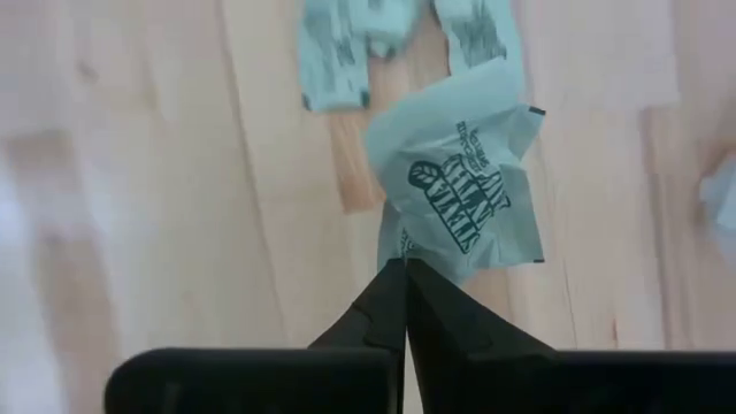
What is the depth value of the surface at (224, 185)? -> roughly 197 millimeters
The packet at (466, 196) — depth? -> roughly 111 millimeters
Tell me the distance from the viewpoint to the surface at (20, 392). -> roughly 209 millimeters
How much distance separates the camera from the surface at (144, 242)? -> roughly 201 millimeters
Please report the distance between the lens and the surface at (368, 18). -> roughly 183 millimeters
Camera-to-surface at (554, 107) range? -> roughly 188 millimeters
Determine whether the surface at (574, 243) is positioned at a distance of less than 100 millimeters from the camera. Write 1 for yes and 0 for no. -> 0
